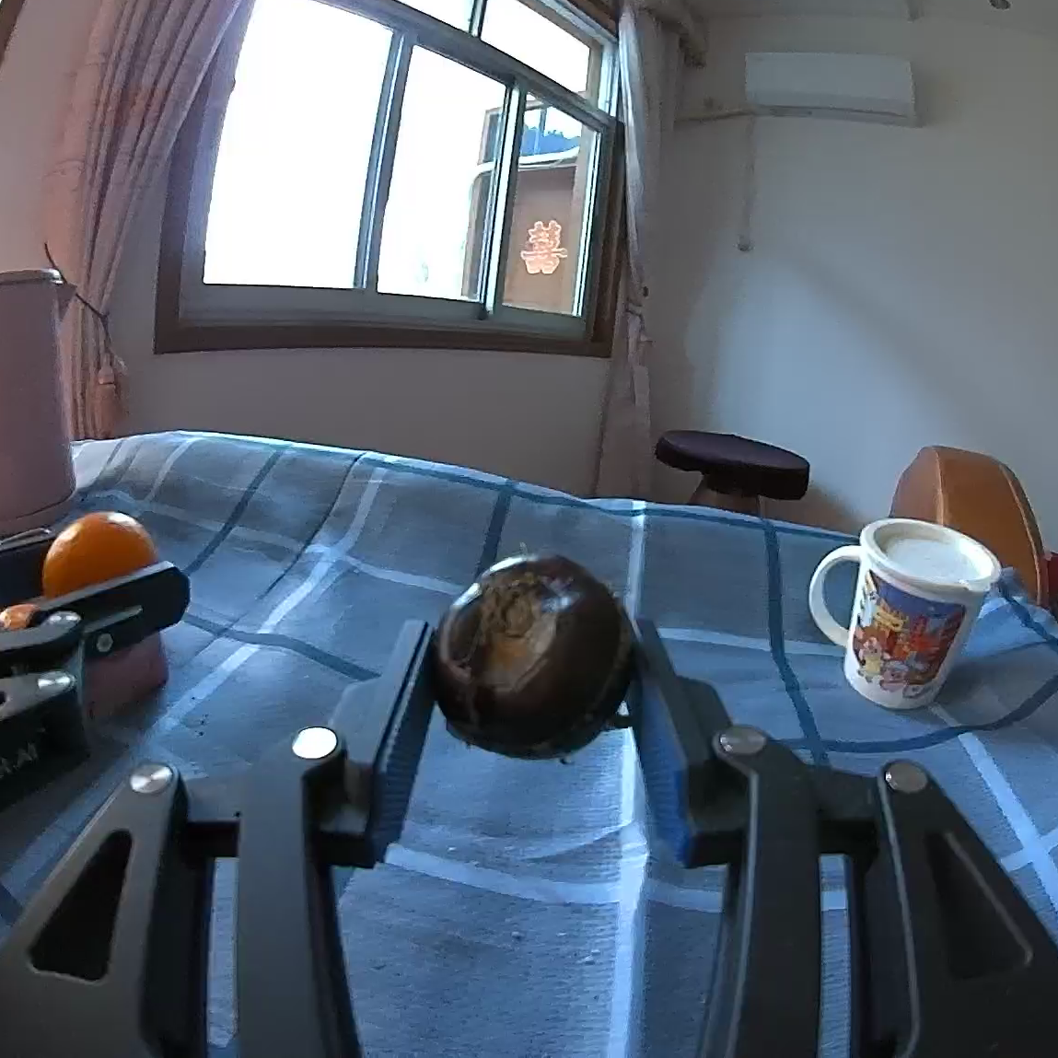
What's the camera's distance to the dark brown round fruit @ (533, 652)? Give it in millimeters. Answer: The camera is 99 millimeters from the dark brown round fruit @ (533, 652).
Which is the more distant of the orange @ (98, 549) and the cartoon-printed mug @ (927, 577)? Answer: The cartoon-printed mug, it's more distant.
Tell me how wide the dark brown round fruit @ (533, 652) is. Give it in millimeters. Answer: Around 38 millimeters, I'd say.
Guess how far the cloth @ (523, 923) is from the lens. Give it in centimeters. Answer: I'd say 14.9 centimeters.
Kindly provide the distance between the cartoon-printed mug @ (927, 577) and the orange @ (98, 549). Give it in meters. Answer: The distance is about 0.361 meters.
